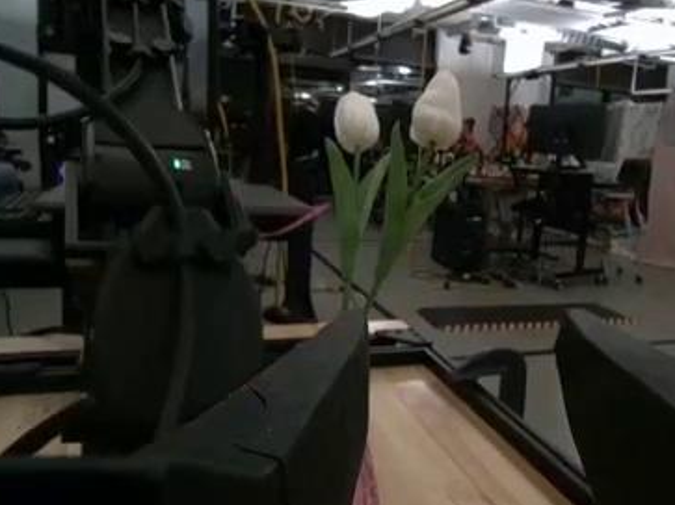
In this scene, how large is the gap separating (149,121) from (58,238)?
0.819 metres

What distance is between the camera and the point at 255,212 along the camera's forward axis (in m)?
1.091

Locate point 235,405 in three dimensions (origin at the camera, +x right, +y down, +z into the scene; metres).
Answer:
(-0.011, 0.018, 0.073)

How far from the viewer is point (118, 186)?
0.976ft

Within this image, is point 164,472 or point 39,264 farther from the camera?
point 39,264

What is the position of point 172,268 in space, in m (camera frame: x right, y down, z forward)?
(-0.060, 0.005, 0.233)

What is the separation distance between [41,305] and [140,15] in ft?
2.416

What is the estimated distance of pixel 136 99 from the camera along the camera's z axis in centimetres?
34.8

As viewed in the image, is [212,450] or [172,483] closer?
[172,483]

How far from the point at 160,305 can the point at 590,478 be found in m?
0.172

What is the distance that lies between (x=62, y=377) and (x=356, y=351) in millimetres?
640

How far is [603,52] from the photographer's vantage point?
5.019 metres

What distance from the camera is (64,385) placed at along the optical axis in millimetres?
656

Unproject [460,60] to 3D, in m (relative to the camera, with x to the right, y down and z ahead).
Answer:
(1.078, -1.688, 5.192)

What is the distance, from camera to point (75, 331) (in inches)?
31.66

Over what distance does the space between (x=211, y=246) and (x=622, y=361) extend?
0.179m

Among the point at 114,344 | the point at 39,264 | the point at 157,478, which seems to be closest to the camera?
the point at 157,478

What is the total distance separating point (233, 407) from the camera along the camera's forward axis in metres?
0.073

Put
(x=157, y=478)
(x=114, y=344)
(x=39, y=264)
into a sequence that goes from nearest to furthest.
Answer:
1. (x=157, y=478)
2. (x=114, y=344)
3. (x=39, y=264)

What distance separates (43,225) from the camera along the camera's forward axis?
109.0 centimetres

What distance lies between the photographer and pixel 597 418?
0.086 m

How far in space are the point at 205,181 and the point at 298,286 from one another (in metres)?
0.717

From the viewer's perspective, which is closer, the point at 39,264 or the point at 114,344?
the point at 114,344
